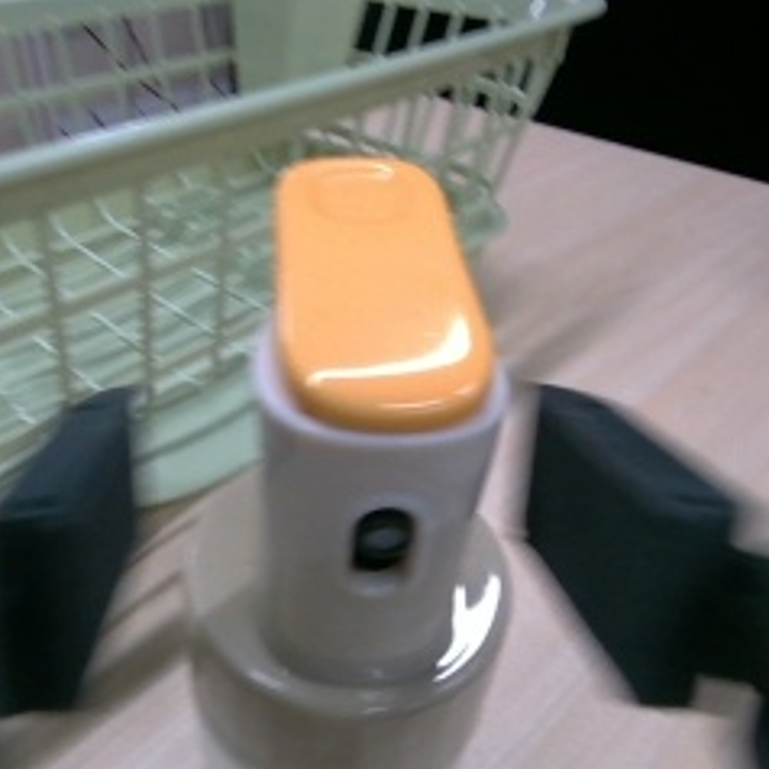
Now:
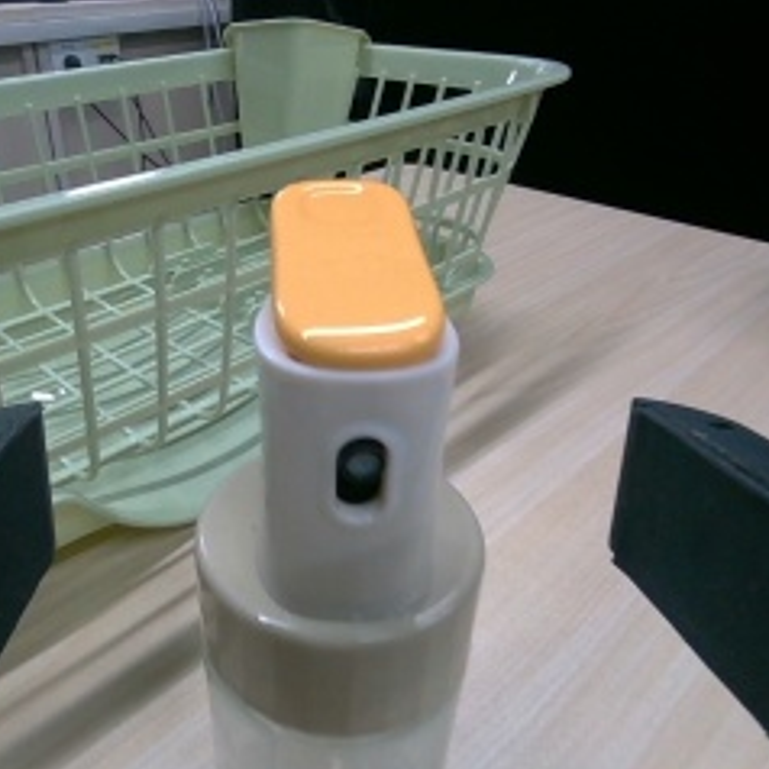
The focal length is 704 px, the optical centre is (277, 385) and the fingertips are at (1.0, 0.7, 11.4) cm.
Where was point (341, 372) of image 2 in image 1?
[361, 434]
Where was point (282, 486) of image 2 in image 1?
[286, 553]
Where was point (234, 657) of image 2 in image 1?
[224, 711]
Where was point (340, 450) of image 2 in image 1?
[358, 521]
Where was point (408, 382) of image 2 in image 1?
[443, 447]
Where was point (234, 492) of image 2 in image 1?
[231, 514]
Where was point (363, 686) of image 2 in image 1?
[371, 755]
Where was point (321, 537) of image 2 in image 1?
[330, 609]
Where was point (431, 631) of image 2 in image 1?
[450, 698]
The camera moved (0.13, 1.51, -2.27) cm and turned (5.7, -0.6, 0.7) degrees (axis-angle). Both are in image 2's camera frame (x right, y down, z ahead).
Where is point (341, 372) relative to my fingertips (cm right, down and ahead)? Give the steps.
Same point in image 1: (361, 434)
Lens distortion: small
Corrected for the turn = (361, 434) rotated by (-5.7, 0.6, -0.7) degrees = (371, 504)
Disparity in y = 504 − 372 = 132 px
Pixels from centre = 504 − 385 = 119 px
Depth = (focal length × move down − pixels from centre × move ahead) ÷ disparity = (704 × 1.51 − 119 × (-2.27)) ÷ 132 = (1063.04 − (-270.13)) ÷ 132 = 1333.17 ÷ 132 = 10.1 cm
Right of the camera = (x − centre x) × depth ÷ focal length = (341 − 277) × 10.1 ÷ 704 = 0.9 cm
Down from the camera = (y − centre y) × depth ÷ focal length = (372 − 385) × 10.1 ÷ 704 = -0.2 cm
Offset = (right, down, depth) − fingertips = (0.9, -0.2, 10.1) − (1.0, 0.7, 11.4) = (-0.1, -0.9, -1.3) cm
Between the fingers? maybe
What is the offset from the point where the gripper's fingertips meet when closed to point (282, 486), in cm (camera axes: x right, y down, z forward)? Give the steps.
Same point in image 1: (286, 553)
Lens distortion: small
Corrected for the turn = (286, 553) rotated by (-5.7, 0.6, -0.7) degrees = (296, 629)
Disparity in y = 629 − 486 = 143 px
Pixels from centre = 629 − 385 = 244 px
Depth = (focal length × move down − pixels from centre × move ahead) ÷ disparity = (704 × 1.51 − 244 × (-2.27)) ÷ 143 = (1063.04 − (-553.88)) ÷ 143 = 1616.92 ÷ 143 = 11.3 cm
Right of the camera = (x − centre x) × depth ÷ focal length = (282 − 277) × 11.3 ÷ 704 = 0.1 cm
Down from the camera = (y − centre y) × depth ÷ focal length = (486 − 385) × 11.3 ÷ 704 = 1.6 cm
Offset = (right, down, depth) − fingertips = (0.1, 1.6, 11.3) − (1.0, 0.7, 11.4) = (-0.9, 0.9, -0.1) cm
Between the fingers? yes
